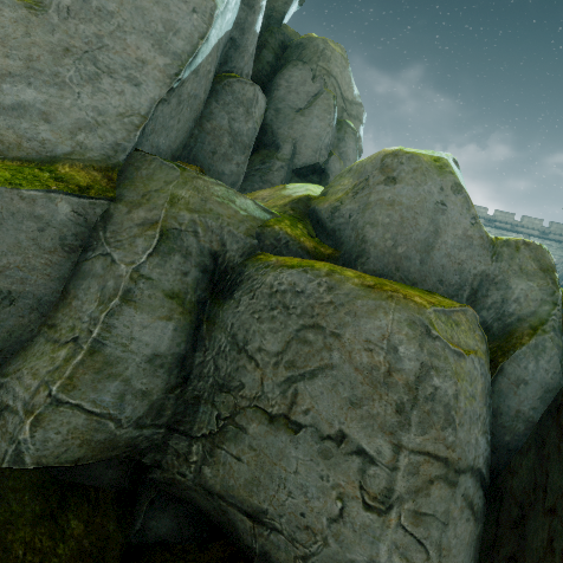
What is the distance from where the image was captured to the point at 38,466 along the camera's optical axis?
4760 mm

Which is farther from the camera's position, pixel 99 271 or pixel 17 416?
pixel 99 271

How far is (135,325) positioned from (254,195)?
5.30m

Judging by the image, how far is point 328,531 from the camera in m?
4.82

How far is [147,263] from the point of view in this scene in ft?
17.8

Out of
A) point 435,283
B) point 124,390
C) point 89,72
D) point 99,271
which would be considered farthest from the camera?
point 89,72

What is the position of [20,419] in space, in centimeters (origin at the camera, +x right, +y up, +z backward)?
(-304, -158, -474)

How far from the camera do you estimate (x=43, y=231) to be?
568 cm

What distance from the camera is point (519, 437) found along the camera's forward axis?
5.93 metres

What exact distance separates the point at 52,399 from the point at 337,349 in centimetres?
349

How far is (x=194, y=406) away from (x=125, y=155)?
182 inches

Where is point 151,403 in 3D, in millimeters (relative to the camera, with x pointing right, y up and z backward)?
(-1781, -1667, -5522)

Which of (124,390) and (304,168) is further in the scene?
(304,168)

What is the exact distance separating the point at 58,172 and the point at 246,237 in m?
3.21

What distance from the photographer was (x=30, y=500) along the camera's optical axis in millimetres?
5539

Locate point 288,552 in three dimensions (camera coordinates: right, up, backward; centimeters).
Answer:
(10, -340, -514)

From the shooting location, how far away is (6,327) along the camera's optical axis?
5.52m

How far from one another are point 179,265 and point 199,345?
1286 mm

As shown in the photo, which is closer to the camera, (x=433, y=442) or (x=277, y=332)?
(x=433, y=442)

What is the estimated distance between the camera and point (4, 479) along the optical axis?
5337 mm

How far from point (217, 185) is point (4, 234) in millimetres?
3169

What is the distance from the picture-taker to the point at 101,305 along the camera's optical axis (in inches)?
211

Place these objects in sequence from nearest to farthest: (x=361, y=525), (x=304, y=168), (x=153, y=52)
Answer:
(x=361, y=525) < (x=153, y=52) < (x=304, y=168)
